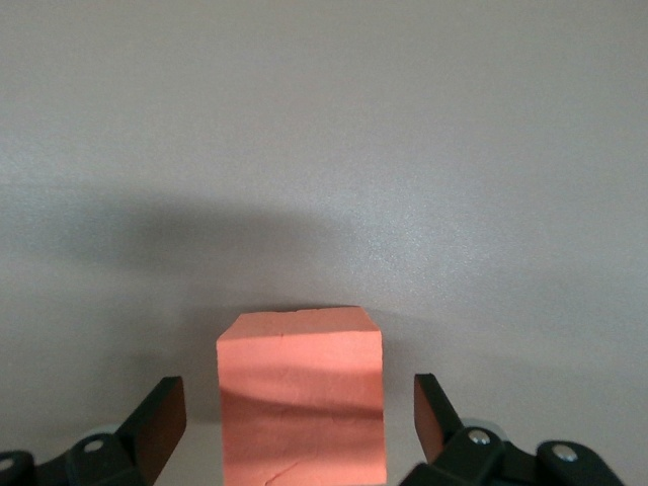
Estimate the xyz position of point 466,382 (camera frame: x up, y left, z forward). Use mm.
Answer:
(-70, -71, 198)

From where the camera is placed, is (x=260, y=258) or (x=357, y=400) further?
(x=260, y=258)

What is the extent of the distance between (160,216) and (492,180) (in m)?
0.17

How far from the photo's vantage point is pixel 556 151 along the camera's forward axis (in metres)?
0.20

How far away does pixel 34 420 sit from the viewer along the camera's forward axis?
0.18 metres

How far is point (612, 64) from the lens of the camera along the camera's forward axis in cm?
20.4

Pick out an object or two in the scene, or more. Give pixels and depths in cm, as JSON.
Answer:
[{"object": "brown table cover", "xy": [324, 132], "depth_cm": 19.6}, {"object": "orange block", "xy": [302, 394], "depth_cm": 13.5}]

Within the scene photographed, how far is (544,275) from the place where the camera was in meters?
0.20

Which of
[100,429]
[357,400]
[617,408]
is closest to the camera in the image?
[357,400]

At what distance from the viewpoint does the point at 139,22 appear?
0.19 meters

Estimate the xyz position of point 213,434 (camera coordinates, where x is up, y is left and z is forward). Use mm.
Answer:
(-93, 56, 190)

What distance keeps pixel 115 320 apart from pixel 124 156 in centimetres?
8.0

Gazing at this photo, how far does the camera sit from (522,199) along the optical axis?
0.660 feet

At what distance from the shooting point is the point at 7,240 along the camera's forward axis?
7.32 inches

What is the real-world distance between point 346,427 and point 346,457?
0.01 metres

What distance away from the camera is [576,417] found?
0.20 metres

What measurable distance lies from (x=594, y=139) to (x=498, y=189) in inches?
2.34

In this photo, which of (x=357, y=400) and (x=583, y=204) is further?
(x=583, y=204)
